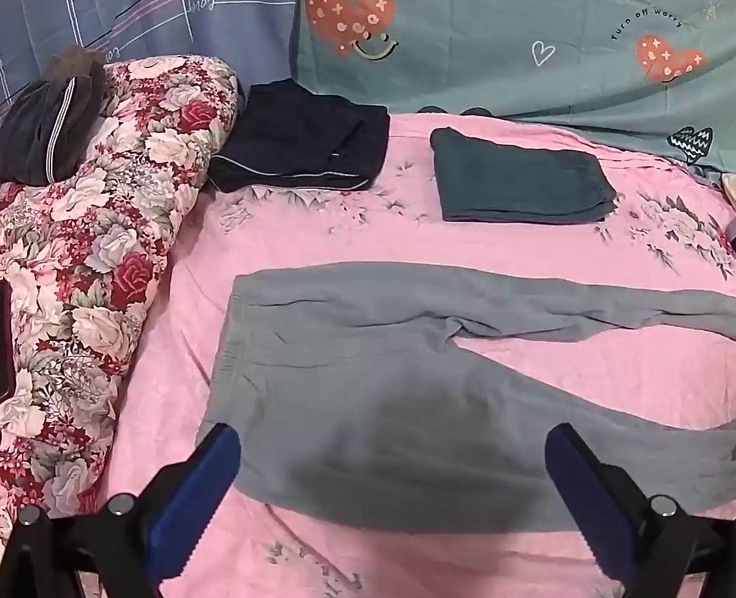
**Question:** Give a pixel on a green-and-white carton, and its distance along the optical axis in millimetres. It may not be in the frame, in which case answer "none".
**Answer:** none

**Question:** I'm wondering how far the grey pants near (367,395) is from the spot at pixel (274,470). Measure in millimetres. Tell me briefly. It may not be in the frame, in which case answer "none".
**Answer:** approx 103 mm

**Question:** Depth comparison between the teal cover near (545,20) and the spot at pixel (92,477): which is farther? Tell me briefly. It may not be in the frame, in which case answer "none".
**Answer:** the teal cover near (545,20)

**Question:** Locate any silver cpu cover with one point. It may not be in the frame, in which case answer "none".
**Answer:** none

